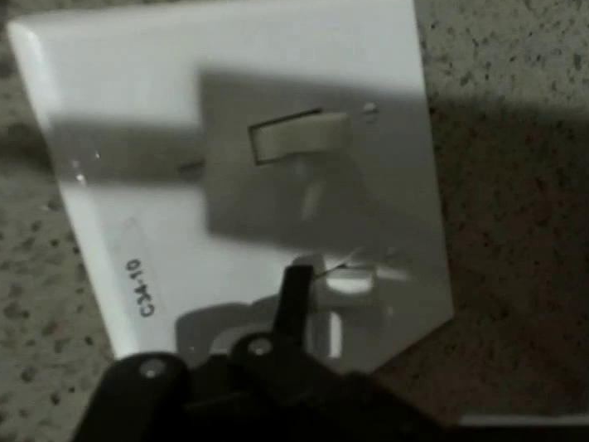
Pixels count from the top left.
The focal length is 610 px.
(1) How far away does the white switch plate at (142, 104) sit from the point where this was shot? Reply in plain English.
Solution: The white switch plate at (142, 104) sits about 13.7cm away.
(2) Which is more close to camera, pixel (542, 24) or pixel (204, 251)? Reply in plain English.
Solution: Pixel (204, 251) is closest.
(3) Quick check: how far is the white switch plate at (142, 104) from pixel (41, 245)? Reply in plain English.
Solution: It's about 3.6cm.
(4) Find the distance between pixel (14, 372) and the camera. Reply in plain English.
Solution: 13.2cm or so.
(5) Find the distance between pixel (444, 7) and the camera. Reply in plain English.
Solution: Approximately 19.9cm.
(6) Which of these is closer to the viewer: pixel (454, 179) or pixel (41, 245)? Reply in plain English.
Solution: Pixel (41, 245) sits closer.
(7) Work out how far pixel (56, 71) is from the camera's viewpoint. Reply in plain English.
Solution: It's 12.7cm away.
